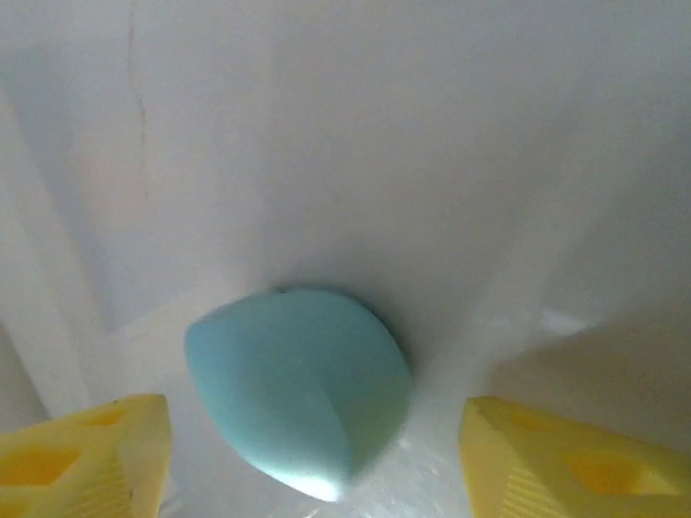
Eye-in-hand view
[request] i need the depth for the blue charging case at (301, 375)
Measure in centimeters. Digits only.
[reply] 8.8
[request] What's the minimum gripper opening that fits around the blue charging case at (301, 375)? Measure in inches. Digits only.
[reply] 1.6
